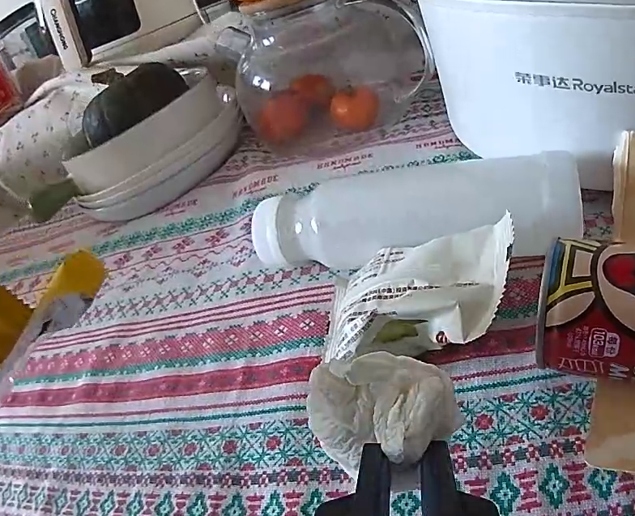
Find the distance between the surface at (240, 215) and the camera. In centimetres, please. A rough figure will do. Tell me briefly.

35 centimetres, roughly.

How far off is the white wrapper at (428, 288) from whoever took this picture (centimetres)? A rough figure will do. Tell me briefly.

Estimated at 18 centimetres.

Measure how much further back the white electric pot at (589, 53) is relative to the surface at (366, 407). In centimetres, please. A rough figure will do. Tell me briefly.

6 centimetres farther.

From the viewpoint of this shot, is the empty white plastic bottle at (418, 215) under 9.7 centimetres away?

Nope

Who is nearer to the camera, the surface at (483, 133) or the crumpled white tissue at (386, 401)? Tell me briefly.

The crumpled white tissue at (386, 401).

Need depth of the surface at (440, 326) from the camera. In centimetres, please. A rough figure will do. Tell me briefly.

Roughly 17 centimetres.

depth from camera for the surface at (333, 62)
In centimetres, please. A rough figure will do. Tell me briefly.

Close to 35 centimetres.

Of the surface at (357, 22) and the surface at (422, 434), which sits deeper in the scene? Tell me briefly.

The surface at (357, 22) is the more distant one.

